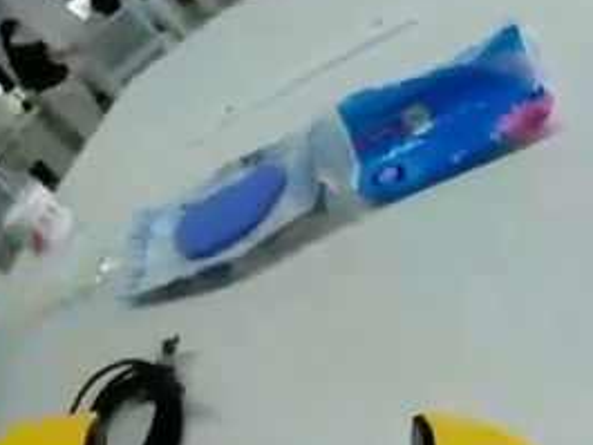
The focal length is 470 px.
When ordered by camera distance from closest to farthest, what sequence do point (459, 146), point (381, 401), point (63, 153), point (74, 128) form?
point (381, 401) < point (459, 146) < point (74, 128) < point (63, 153)

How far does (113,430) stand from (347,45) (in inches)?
16.22

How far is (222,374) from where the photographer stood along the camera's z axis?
0.265 meters

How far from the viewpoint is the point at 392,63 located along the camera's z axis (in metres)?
0.383

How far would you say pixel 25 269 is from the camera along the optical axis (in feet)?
2.183

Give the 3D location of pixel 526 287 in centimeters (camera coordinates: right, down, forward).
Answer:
(10.1, 2.9, 18.9)

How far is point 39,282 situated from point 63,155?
403.0cm

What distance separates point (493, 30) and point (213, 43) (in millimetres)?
637

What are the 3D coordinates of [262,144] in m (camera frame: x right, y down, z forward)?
(-0.030, -0.072, 0.428)

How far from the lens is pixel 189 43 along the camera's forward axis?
39.75 inches

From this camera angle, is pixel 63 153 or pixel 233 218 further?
pixel 63 153

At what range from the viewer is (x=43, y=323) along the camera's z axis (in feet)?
1.572

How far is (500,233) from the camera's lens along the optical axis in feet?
0.705

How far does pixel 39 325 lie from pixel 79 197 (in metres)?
0.296

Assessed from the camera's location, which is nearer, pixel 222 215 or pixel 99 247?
pixel 222 215

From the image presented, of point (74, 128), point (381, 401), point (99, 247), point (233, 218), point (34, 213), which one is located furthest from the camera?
point (74, 128)

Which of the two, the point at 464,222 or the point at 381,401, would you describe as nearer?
the point at 381,401

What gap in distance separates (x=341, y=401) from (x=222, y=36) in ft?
2.558

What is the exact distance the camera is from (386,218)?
271 mm

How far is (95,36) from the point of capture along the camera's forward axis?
279.9 centimetres

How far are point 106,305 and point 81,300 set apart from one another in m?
0.063

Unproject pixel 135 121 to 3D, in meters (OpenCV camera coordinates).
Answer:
(-0.293, -0.185, 0.817)

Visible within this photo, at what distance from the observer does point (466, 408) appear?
6.72 inches
